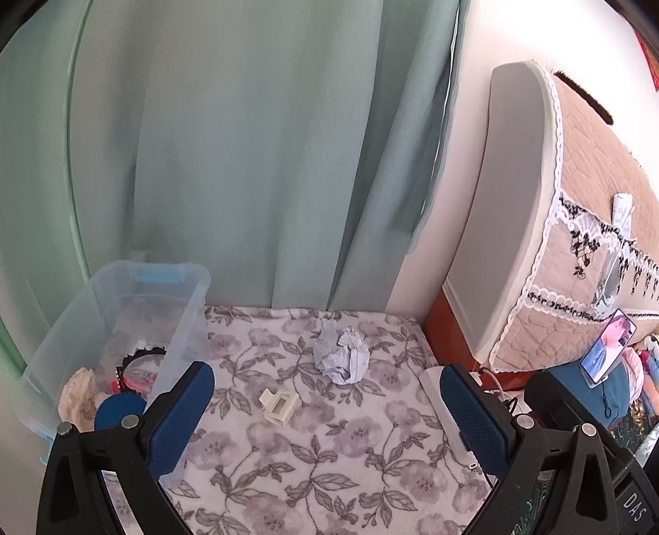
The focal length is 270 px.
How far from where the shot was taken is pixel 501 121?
316mm

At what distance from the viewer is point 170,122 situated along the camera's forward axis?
0.276 m

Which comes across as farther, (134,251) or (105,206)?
(134,251)

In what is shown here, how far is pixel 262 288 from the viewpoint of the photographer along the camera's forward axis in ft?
1.620

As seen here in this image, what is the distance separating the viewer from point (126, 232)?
1.213 feet

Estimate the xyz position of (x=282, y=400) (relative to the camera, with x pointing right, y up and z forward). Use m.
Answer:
(-0.066, -0.186, 0.340)

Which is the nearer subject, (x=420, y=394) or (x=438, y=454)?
(x=438, y=454)

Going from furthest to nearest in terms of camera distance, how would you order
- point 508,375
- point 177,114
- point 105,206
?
point 508,375, point 105,206, point 177,114

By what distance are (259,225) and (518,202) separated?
39.4cm

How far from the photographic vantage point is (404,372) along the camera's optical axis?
0.437 m

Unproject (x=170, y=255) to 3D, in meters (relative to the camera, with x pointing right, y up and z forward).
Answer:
(-0.276, 0.025, 0.410)

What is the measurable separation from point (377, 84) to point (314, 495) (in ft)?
1.774

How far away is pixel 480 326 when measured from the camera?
36.0cm

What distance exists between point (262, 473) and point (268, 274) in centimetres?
33.2

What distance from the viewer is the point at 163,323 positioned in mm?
447

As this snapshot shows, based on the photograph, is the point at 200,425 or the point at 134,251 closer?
the point at 200,425

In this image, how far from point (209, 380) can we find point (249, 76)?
0.358 m

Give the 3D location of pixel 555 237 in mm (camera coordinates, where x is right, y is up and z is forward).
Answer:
(302, 47, 264)

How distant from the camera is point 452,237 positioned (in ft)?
1.580

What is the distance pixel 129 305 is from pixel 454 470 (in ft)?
1.928

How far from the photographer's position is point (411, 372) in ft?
1.434

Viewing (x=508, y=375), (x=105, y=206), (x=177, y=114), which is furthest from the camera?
(x=508, y=375)

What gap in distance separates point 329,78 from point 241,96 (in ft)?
0.384
